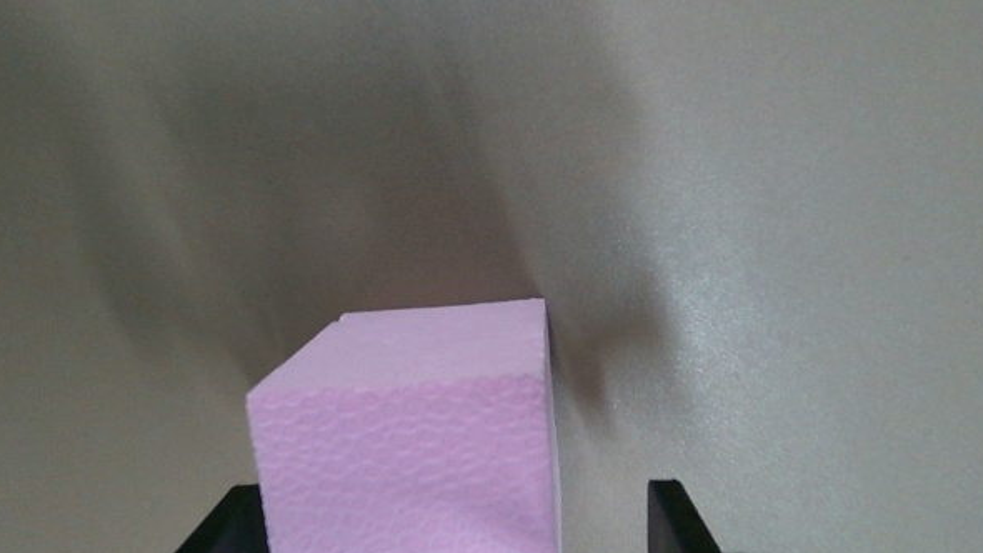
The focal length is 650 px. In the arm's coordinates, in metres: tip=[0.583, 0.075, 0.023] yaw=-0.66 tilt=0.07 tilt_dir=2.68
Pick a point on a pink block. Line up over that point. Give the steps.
Pink block: pixel (414, 480)
Going straight down, the gripper lands at: (459, 490)
Offset right in the picture ≈ -0.004 m
Offset up in the picture ≈ 0.021 m
Picture right, in the arm's axes = (cos(yaw), sin(yaw)) = (cos(-0.66), sin(-0.66)) = (0.790, -0.613)
Picture up, in the arm's axes = (-sin(yaw), cos(yaw)) = (0.613, 0.790)
Move = offset right · picture right + offset up · picture up = -0.004 · (0.790, -0.613) + 0.021 · (0.613, 0.790) = (0.010, 0.019) m
Target = tip + move = (0.583, 0.075) + (0.010, 0.019) = (0.593, 0.094) m
Length of the move = √(0.010² + 0.019²) = 0.021 m
Lined up before moving (within 0.02 m)? 0.021 ≥ 0.02, so no
